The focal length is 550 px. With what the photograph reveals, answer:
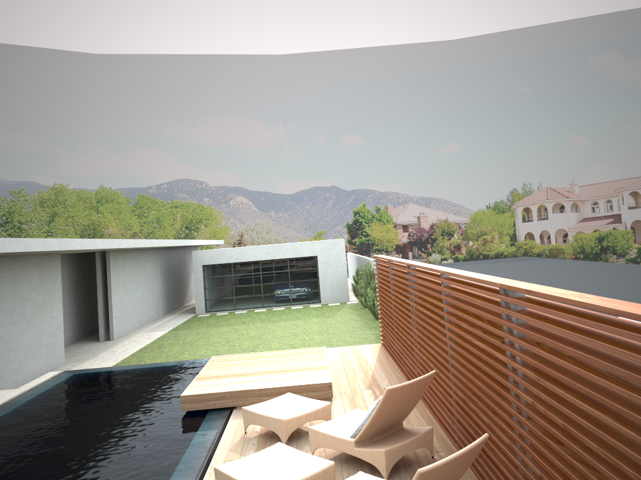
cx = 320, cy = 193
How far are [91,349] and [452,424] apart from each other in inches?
564

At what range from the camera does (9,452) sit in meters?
6.33

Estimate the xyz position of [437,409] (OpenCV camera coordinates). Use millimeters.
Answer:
(1323, 2452, 6268)

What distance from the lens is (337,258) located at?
81.0 ft

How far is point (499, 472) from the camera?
417cm

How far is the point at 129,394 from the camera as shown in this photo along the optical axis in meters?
8.58

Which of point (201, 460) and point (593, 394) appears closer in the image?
point (593, 394)

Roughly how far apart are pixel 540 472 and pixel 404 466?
2.01m

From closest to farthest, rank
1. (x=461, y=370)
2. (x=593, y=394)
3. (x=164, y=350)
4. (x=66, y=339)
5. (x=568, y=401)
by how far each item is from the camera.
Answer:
(x=593, y=394), (x=568, y=401), (x=461, y=370), (x=164, y=350), (x=66, y=339)

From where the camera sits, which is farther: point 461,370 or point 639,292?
point 639,292

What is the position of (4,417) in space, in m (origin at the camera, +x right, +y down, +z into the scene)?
(-4.48, 3.17, 7.84)

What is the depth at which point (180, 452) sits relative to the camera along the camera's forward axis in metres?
5.91

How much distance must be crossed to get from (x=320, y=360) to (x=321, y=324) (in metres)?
9.78

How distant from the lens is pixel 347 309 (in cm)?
2189

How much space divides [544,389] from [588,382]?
0.56 m

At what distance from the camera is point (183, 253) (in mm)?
29597

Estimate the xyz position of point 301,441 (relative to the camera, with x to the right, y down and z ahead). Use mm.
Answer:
(-205, 2660, 5927)

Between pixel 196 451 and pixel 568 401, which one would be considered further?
pixel 196 451

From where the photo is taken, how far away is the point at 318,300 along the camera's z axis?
2465 cm

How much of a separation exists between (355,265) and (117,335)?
629 inches

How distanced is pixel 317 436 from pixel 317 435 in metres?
0.01

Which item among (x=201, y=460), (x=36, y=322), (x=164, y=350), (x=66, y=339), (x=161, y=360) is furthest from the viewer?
(x=66, y=339)

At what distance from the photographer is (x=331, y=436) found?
17.2ft
